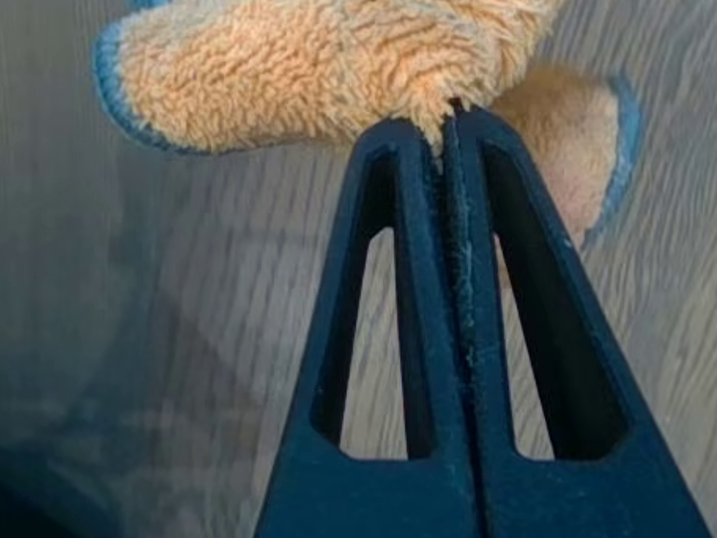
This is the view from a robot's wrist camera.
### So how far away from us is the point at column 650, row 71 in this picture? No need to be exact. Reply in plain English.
The point at column 650, row 71 is at a depth of 48cm.

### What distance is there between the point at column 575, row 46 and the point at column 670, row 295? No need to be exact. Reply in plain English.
The distance of the point at column 575, row 46 from the point at column 670, row 295 is about 15cm.

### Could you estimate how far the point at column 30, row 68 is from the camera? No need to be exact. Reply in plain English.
The depth of the point at column 30, row 68 is 48cm.

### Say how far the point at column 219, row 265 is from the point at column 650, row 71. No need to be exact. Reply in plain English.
The vector from the point at column 219, row 265 to the point at column 650, row 71 has a length of 24cm.

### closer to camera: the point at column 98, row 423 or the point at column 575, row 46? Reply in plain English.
The point at column 98, row 423 and the point at column 575, row 46 differ in depth, and the closer of them is the point at column 575, row 46.

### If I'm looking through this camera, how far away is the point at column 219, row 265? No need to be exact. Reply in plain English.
Relative to the camera, the point at column 219, row 265 sits at a depth of 53cm.

